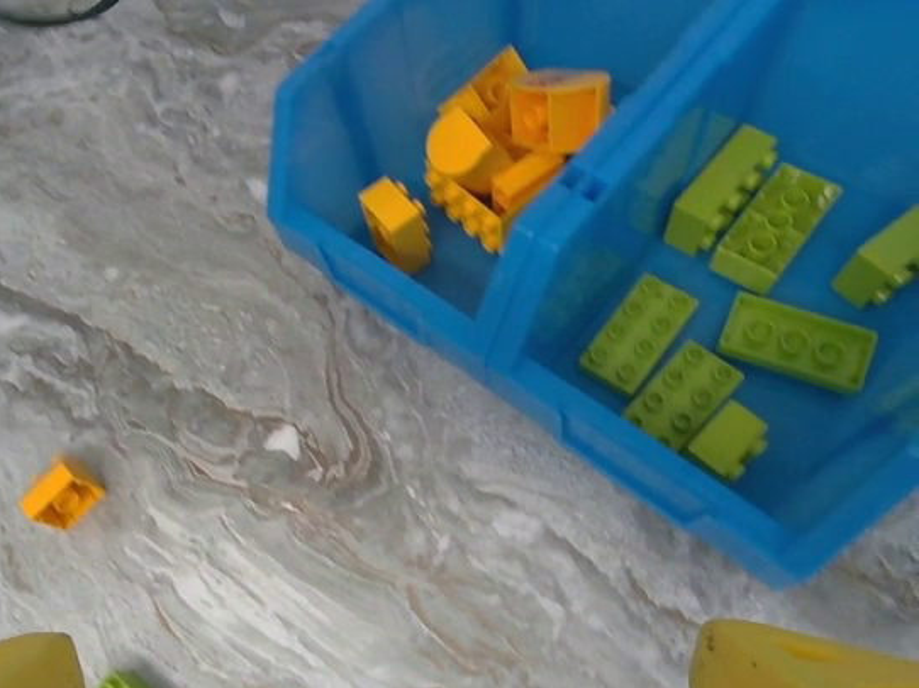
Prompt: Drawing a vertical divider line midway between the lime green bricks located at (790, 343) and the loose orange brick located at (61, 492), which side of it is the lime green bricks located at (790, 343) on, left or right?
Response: Right

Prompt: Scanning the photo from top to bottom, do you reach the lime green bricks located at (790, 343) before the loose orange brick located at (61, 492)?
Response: Yes

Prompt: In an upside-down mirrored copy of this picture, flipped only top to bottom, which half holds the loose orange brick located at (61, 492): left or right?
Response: Left

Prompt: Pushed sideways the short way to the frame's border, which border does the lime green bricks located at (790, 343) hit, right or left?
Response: Right

